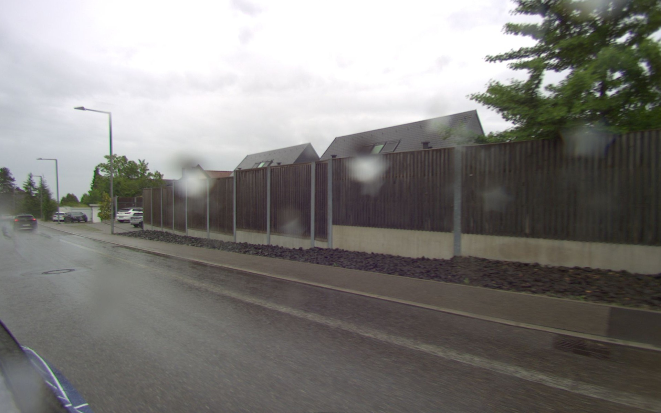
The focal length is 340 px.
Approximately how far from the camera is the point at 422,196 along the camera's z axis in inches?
337

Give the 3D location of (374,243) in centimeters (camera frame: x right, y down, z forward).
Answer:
(136, 102, 951)

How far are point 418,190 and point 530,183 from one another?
2.45 meters

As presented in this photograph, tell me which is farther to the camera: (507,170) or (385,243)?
(385,243)

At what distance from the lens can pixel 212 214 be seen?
15.9 meters

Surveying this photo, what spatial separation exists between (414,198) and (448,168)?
1115 mm

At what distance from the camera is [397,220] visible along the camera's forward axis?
9.06m

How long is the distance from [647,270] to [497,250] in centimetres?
239

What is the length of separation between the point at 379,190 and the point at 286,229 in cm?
415

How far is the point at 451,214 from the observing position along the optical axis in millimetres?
8106

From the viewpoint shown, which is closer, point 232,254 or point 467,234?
point 467,234

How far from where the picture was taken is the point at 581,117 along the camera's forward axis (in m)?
6.41

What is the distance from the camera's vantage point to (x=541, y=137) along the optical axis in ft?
22.7

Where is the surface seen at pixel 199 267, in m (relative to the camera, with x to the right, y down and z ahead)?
(-6.09, 2.91, 16.66)

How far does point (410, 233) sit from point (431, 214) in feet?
2.41

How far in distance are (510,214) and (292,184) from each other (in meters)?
6.93

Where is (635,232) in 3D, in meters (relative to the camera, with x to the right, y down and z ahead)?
(5.51, 0.47, 6.10)

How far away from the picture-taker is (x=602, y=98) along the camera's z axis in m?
6.64

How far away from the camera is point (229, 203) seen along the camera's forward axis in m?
14.9

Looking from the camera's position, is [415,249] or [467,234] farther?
[415,249]

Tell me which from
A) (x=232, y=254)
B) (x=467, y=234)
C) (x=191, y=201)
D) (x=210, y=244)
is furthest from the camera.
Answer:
(x=191, y=201)

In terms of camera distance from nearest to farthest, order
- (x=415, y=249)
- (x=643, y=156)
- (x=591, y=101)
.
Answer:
(x=643, y=156), (x=591, y=101), (x=415, y=249)

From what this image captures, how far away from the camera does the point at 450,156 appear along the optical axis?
8.05 metres
